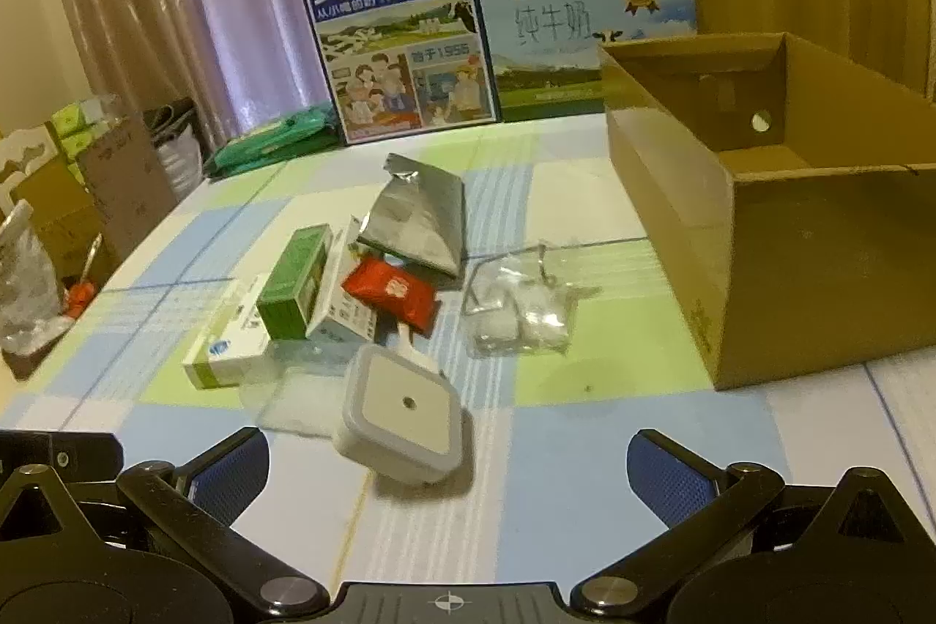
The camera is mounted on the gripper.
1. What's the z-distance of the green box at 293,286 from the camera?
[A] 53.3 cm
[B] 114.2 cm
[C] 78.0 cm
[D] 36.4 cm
[D] 36.4 cm
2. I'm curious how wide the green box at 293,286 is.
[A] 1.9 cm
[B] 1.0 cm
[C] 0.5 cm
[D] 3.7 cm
[D] 3.7 cm
